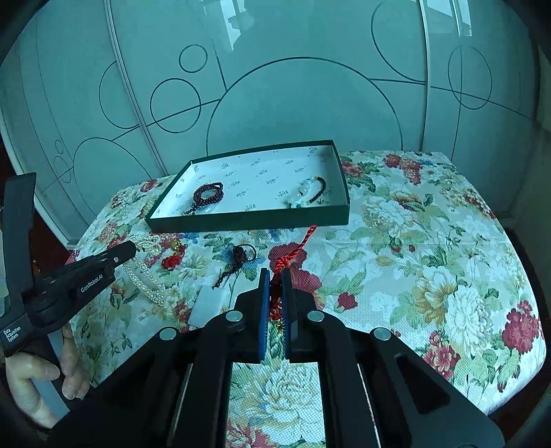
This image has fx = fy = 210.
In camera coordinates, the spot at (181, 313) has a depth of 0.220 m.
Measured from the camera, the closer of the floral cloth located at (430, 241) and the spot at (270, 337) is the spot at (270, 337).
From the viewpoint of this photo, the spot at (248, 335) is 0.073 m away.
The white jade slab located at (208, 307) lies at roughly 0.219 m from the camera.
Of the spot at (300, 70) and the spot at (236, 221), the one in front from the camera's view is the spot at (236, 221).
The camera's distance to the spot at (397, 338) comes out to 0.061 m.
